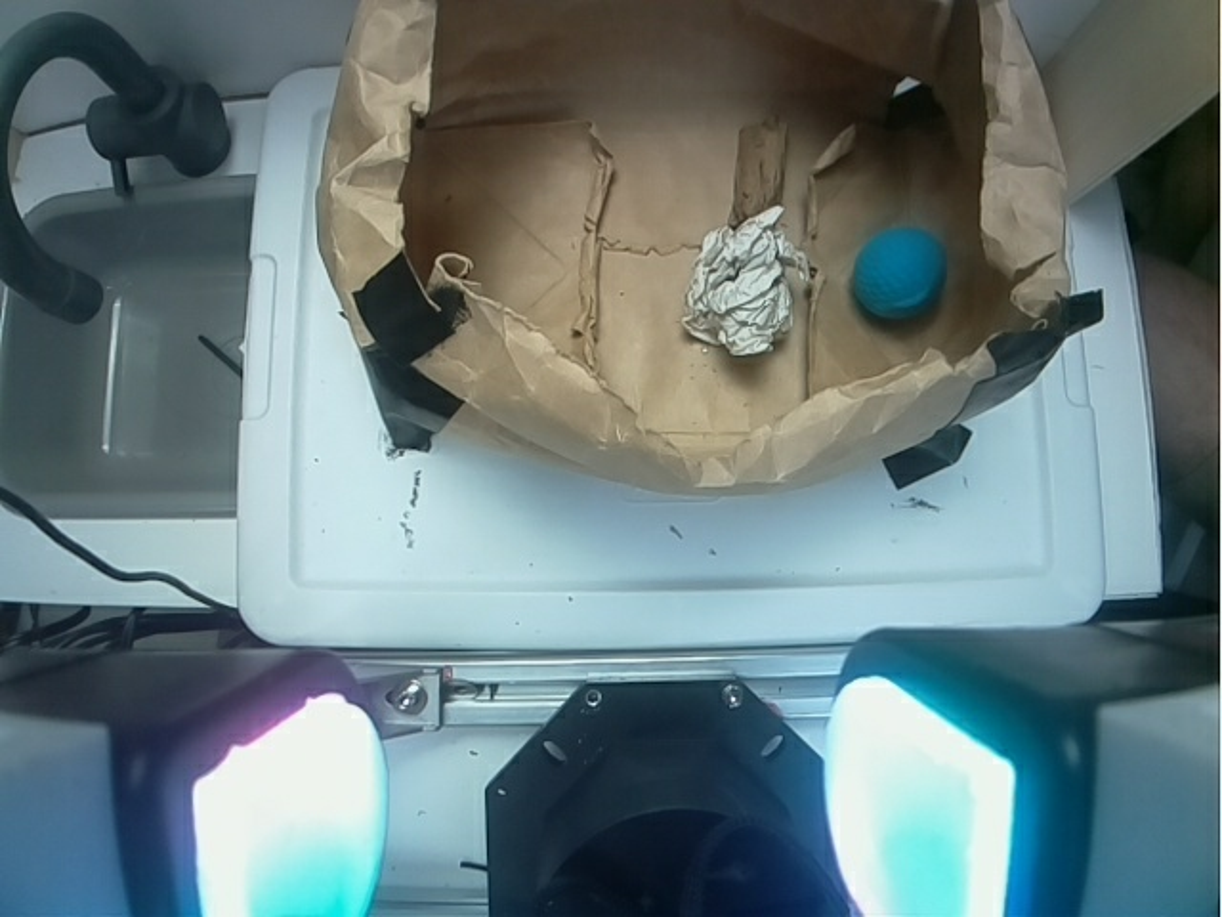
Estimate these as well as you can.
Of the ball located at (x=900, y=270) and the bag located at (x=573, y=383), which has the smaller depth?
The bag
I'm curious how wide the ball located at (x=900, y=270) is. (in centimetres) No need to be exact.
Approximately 4 centimetres
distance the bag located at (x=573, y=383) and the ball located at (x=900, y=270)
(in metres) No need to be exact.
Approximately 0.18 metres
